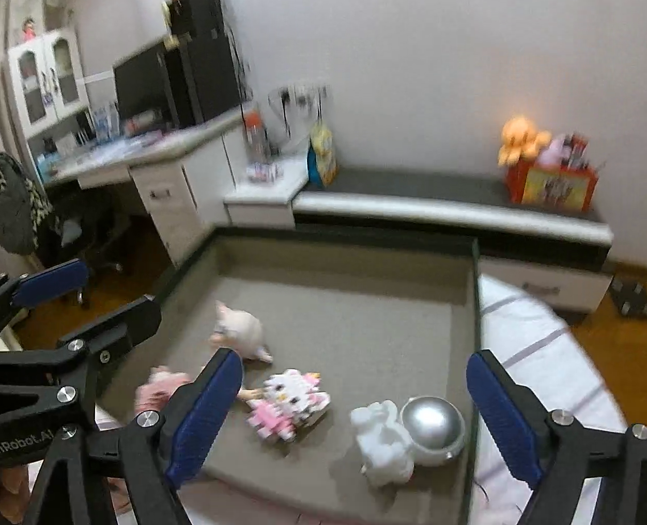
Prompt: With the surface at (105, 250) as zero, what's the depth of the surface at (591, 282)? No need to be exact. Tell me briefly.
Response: That's about -3 ft.

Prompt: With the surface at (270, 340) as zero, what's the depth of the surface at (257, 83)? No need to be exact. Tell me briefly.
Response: That's about 3 ft.

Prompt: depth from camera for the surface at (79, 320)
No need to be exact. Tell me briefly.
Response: The surface at (79, 320) sits about 5 ft away.

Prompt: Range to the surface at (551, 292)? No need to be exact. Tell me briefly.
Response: About 3 ft from the camera.

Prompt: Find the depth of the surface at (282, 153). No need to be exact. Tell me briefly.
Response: It's 5 ft away.

